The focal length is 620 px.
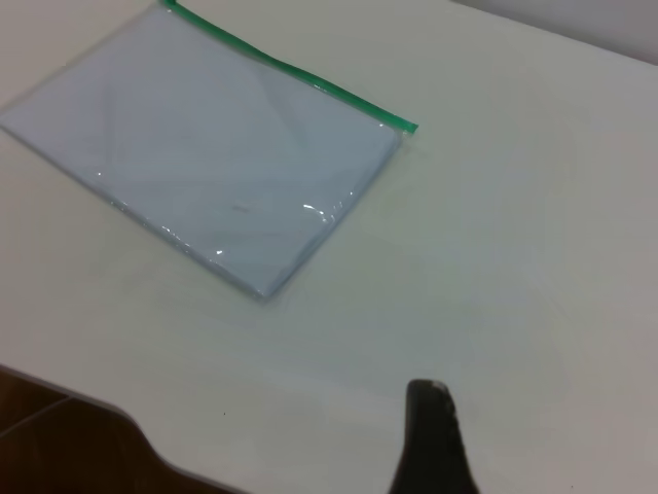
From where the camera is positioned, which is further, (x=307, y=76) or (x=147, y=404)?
(x=307, y=76)

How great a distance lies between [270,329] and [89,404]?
136mm

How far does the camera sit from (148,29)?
0.627m

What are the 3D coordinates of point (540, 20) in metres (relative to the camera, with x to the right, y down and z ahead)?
(0.243, -0.260, 0.707)

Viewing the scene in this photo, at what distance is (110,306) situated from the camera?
470mm

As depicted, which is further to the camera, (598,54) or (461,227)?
(598,54)

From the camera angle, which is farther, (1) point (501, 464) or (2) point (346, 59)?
(2) point (346, 59)

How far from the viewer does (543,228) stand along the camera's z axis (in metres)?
0.542

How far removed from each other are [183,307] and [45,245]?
12.2 cm

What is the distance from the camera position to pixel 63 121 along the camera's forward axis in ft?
1.829

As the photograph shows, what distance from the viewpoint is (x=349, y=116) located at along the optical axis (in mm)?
590

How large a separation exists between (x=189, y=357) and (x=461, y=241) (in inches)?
9.48

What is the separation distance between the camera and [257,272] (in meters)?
0.495

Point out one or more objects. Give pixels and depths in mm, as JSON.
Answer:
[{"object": "bag", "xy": [207, 154], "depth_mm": 552}]

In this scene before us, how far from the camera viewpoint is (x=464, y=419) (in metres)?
0.447

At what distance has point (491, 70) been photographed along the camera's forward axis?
2.104 feet

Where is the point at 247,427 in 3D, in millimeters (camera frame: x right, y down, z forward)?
(-52, 120, 431)

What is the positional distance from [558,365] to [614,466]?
7.7 cm
